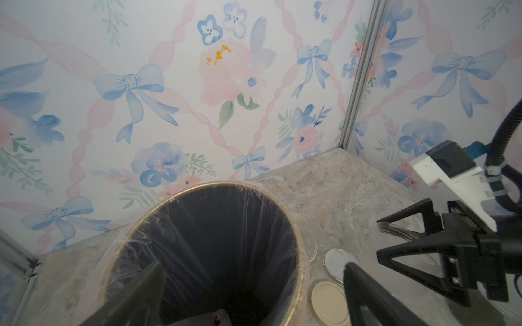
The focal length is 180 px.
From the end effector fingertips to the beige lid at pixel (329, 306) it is 0.391 meters.
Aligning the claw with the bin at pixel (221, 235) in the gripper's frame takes 0.063 meters to the left and 0.162 meters down.
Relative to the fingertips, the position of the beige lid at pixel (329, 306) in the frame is lower.
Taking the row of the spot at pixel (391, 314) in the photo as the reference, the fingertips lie above it.
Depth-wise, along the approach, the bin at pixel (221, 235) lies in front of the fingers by 0.175 meters.
